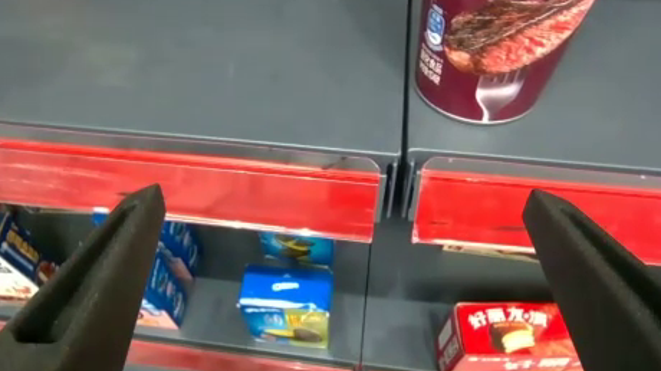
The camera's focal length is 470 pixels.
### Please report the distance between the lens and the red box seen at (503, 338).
47.8 cm

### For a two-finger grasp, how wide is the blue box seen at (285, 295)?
9.6 cm

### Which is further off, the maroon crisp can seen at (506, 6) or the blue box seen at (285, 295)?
the blue box

